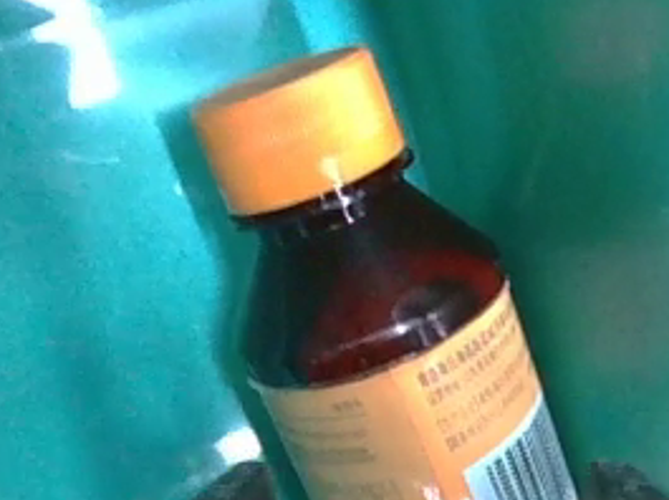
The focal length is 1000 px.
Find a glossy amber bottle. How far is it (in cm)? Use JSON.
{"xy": [397, 428], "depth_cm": 14.8}
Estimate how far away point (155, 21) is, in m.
0.157
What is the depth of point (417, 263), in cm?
14.9
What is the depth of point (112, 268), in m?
0.163
